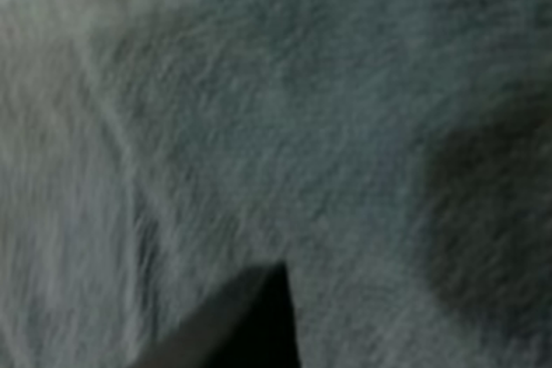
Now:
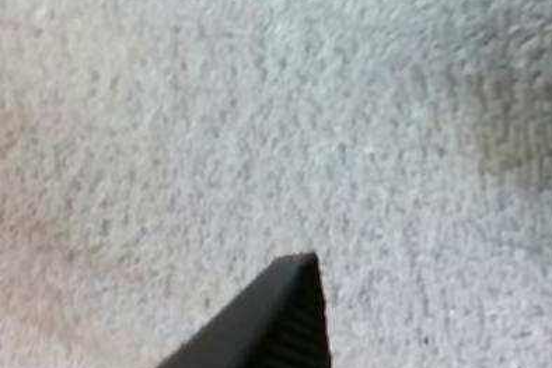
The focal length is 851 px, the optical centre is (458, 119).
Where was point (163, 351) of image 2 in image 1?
out of view
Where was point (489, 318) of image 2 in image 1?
out of view
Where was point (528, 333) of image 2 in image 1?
out of view
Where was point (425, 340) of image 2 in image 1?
out of view
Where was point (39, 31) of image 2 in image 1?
out of view
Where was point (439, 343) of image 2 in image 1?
out of view
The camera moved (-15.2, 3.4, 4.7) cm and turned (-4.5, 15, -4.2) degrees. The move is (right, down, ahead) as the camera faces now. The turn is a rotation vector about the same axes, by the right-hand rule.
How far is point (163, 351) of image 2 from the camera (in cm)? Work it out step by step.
In image 1: out of view, so can't triangulate
Estimated depth ≈ 23.4 cm
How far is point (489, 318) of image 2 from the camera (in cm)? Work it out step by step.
In image 1: out of view, so can't triangulate
Estimated depth ≈ 17.8 cm
